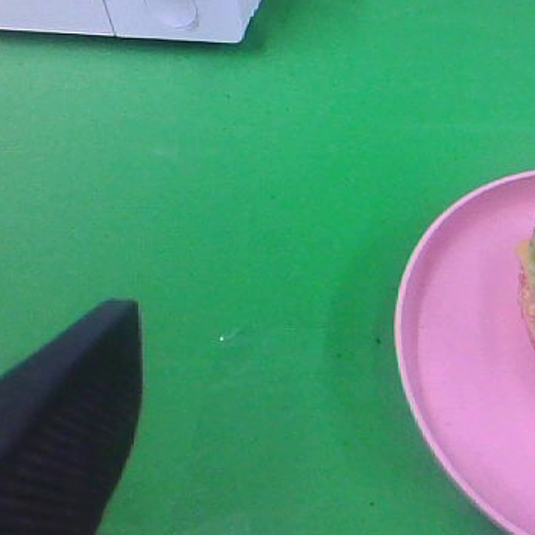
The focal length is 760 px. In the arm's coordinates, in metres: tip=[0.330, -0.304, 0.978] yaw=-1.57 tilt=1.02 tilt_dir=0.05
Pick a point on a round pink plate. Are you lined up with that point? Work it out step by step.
Round pink plate: pixel (470, 341)
Where the gripper would land if lowered vertically: below the picture
Gap right in the picture ≈ 0.043 m
Gap up in the picture ≈ 0.109 m
Picture right, in the arm's axes = (cos(yaw), sin(yaw)) = (cos(-1.57), sin(-1.57)) = (0.001, -1.000)
Picture up, in the arm's axes = (-sin(yaw), cos(yaw)) = (1.000, 0.001)
Move = gap right × picture right + gap up × picture up = 0.043 × (0.001, -1.000) + 0.109 × (1.000, 0.001) = (0.109, -0.043) m
New position = tip + move = (0.330, -0.304) + (0.109, -0.043) = (0.439, -0.347) m
Distance to move = √(0.109² + (-0.043)²) = 0.117 m
Lined up (within 0.02 m)? 0.117 ≥ 0.02, so no
